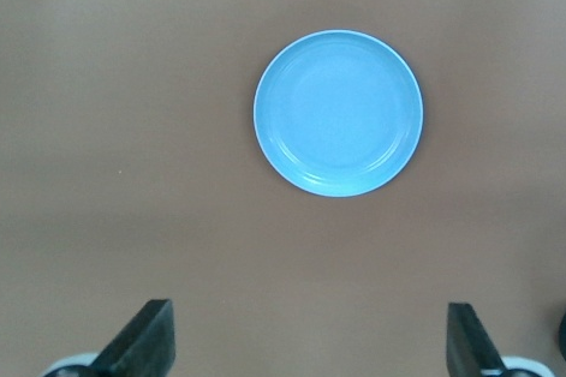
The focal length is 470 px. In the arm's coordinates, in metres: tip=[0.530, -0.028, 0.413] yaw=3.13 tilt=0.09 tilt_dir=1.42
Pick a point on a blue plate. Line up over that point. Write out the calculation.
Blue plate: at (338, 101)
Where the gripper would land: (337, 123)
Gap right in the picture ≈ 0.002 m
Gap up in the picture ≈ 0.026 m
Picture right, in the arm's axes = (cos(yaw), sin(yaw)) = (cos(3.13), sin(3.13)) = (-1.000, 0.012)
Picture up, in the arm's axes = (-sin(yaw), cos(yaw)) = (-0.012, -1.000)
Move = gap right · picture right + gap up · picture up = 0.002 · (-1.000, 0.012) + 0.026 · (-0.012, -1.000) = (-0.002, -0.026) m
Target = tip + move = (0.530, -0.028) + (-0.002, -0.026) = (0.528, -0.054) m
Distance to move = √((-0.002)² + (-0.026)²) = 0.026 m
Lined up already (within 0.02 m)? 0.026 ≥ 0.02, so no
